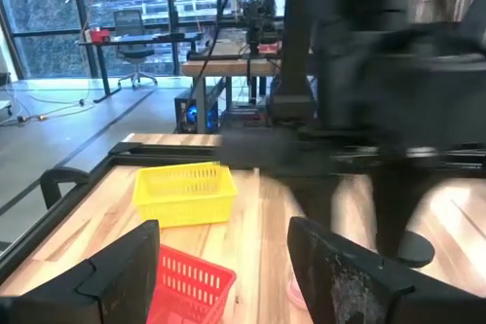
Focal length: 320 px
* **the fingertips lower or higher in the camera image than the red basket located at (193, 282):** higher
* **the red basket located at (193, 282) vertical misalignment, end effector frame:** 17.3 centimeters down
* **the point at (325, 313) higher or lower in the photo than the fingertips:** lower
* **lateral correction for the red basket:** 1.7 centimeters left
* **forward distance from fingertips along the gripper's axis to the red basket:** 19.3 centimeters
